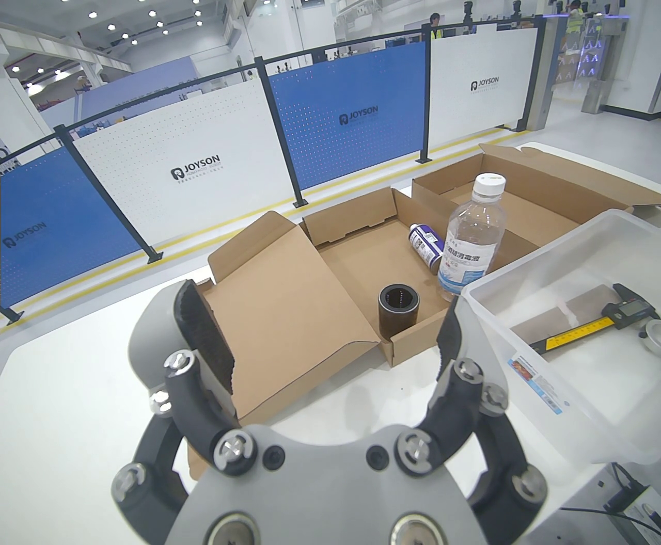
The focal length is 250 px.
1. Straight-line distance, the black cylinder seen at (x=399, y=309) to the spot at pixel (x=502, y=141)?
around 3.432 m
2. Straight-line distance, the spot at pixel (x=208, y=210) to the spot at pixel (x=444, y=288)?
around 2.398 m
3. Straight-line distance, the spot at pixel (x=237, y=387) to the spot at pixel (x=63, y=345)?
around 0.447 m
